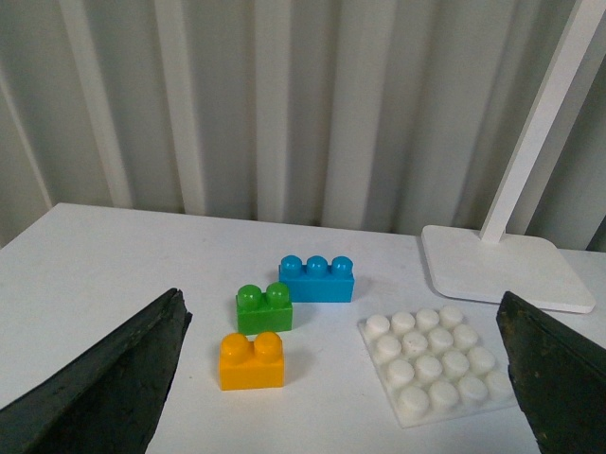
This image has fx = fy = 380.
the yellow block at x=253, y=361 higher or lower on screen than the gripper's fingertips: Lower.
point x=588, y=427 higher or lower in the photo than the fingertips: Lower.
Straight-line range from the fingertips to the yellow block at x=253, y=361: 30 cm.
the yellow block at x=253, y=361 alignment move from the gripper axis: 6 cm to the left and 23 cm down.
